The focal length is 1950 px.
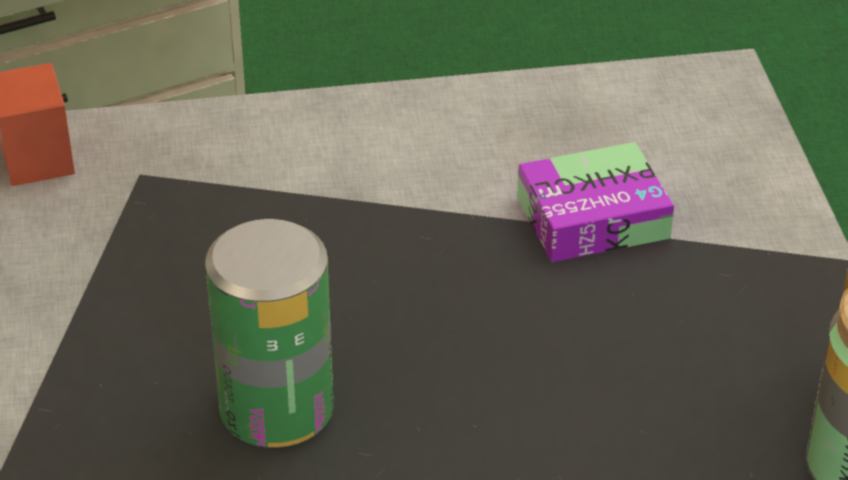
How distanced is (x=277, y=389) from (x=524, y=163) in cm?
27.1

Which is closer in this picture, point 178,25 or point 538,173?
point 538,173

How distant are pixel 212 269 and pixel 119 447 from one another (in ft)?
0.446

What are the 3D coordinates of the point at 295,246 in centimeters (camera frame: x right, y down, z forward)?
(-7.0, 0.4, 106.1)

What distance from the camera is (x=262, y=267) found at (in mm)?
1048

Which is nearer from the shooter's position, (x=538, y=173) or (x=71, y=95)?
(x=538, y=173)

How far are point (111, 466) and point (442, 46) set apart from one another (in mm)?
1672

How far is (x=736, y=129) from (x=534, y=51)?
4.527 ft

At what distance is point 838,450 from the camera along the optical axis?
1.055m

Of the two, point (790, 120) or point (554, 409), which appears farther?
point (790, 120)

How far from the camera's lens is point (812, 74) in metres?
2.667

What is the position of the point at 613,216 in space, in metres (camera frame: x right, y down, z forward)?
(0.119, -0.015, 1.224)

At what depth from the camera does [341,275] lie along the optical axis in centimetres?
122.5

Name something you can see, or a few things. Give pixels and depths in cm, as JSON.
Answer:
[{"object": "block", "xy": [34, 125], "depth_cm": 126.6}]

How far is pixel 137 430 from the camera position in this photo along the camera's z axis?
44.27 inches

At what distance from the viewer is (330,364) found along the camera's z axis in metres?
1.104

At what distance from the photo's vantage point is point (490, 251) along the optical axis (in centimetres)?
124.3

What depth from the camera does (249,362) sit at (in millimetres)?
1066
